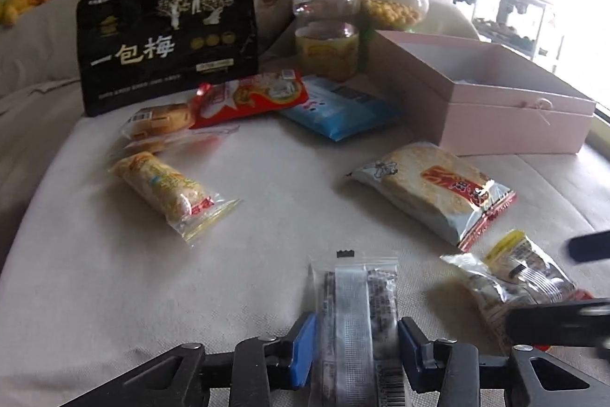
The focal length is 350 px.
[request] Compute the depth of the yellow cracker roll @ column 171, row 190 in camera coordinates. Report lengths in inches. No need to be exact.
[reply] 8 inches
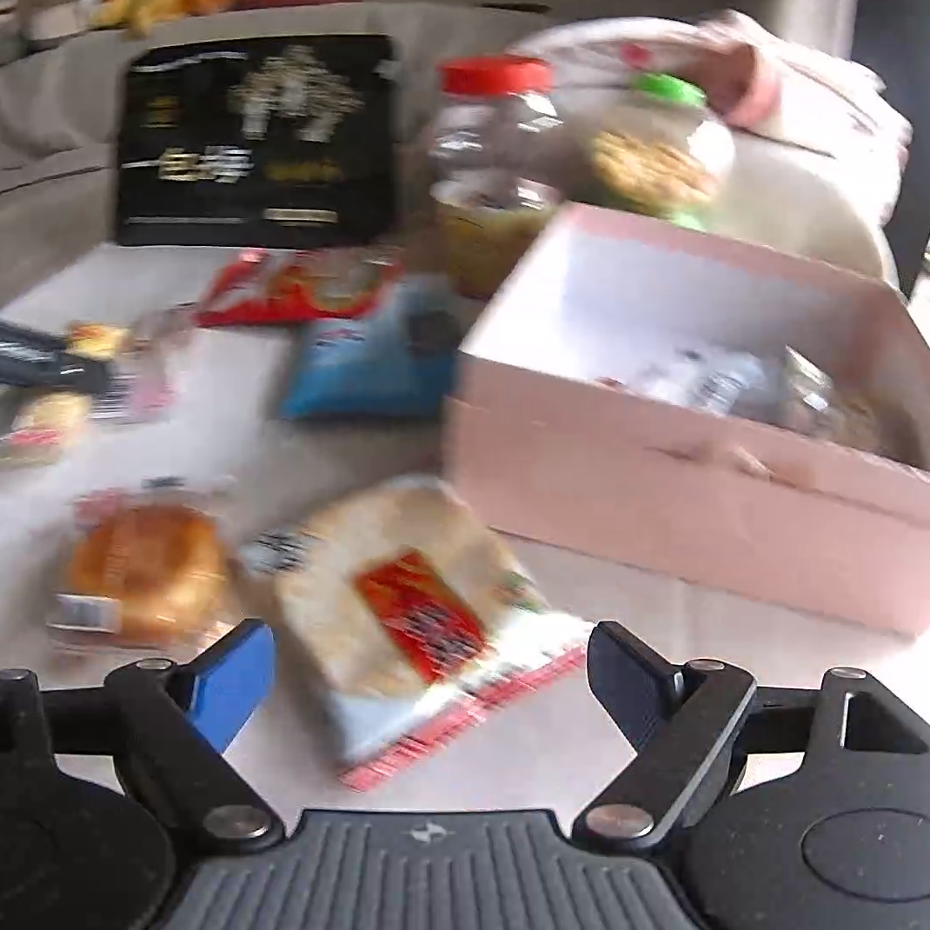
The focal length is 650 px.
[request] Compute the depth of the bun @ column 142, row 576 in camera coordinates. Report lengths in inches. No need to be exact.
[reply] 8 inches
